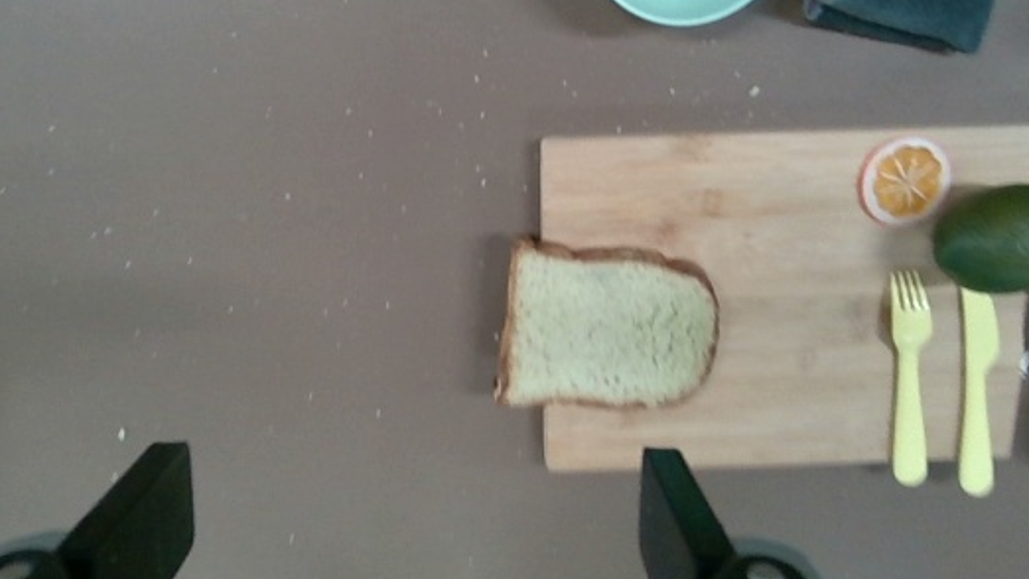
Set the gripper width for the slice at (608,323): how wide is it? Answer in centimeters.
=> 13.8 cm
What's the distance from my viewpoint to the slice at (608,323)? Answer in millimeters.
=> 498 mm
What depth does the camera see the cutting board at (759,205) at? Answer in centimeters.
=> 49.7 cm
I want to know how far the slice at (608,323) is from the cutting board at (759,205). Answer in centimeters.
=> 12.6 cm
